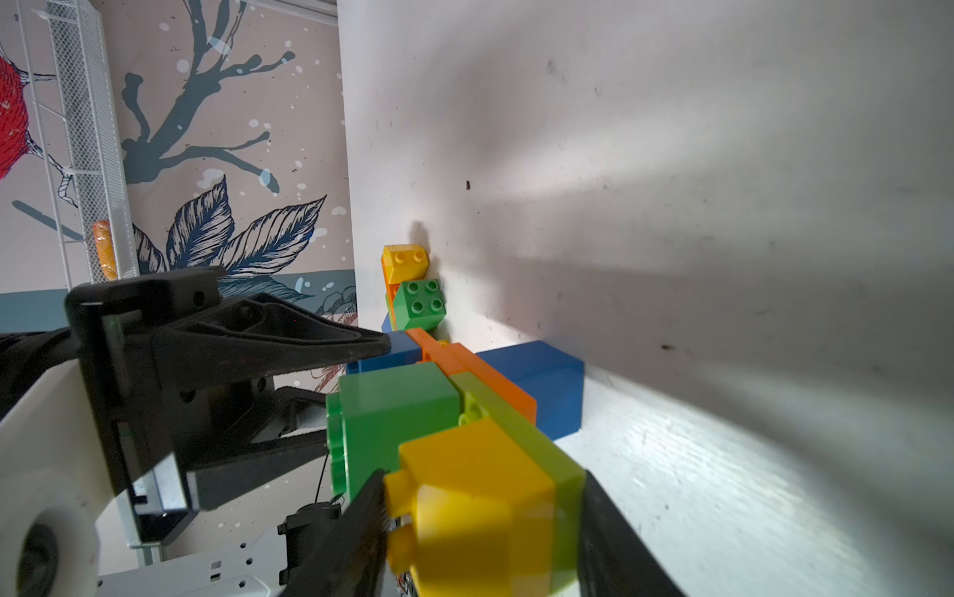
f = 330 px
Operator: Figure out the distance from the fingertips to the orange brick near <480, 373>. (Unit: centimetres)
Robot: The orange brick near <480, 373> is 3.8 centimetres away.
